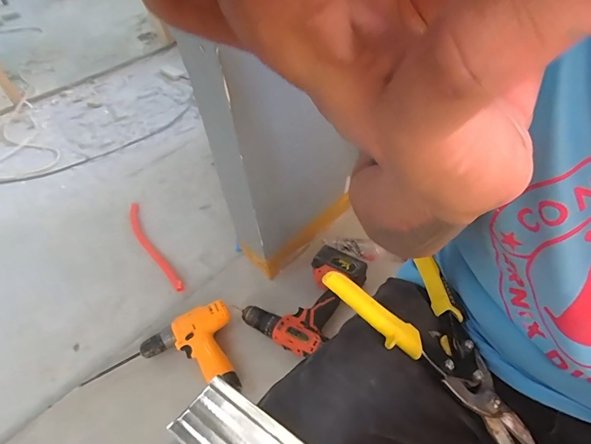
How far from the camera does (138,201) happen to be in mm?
1068

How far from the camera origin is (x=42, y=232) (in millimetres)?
991

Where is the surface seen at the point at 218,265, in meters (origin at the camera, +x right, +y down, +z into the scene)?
(-0.203, 0.114, 0.918)

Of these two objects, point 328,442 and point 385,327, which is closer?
point 328,442

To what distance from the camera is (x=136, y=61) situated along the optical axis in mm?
1694

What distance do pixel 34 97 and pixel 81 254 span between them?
0.912 meters

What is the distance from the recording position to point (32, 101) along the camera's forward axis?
1435 millimetres

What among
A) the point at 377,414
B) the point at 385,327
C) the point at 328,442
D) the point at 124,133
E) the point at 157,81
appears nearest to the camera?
the point at 328,442

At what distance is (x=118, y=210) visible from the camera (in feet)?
3.448

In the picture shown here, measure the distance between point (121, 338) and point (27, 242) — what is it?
1.415 feet

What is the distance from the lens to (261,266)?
80.1 centimetres

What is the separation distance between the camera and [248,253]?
2.691ft

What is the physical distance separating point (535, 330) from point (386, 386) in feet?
0.440

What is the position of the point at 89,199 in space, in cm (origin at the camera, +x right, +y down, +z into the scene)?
(-64.4, -6.9, 109.5)

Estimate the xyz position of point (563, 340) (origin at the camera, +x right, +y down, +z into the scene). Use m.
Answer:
(0.210, 0.093, 0.274)

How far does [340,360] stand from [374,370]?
1.26 inches

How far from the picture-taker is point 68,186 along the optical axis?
3.684 ft

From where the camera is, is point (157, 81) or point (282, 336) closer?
point (282, 336)

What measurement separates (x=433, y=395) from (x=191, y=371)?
49.1cm

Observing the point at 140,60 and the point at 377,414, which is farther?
the point at 140,60

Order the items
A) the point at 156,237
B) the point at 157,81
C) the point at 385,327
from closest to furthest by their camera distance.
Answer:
1. the point at 385,327
2. the point at 156,237
3. the point at 157,81

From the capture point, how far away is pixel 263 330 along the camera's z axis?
2.321 ft

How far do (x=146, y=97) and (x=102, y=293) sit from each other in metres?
0.969
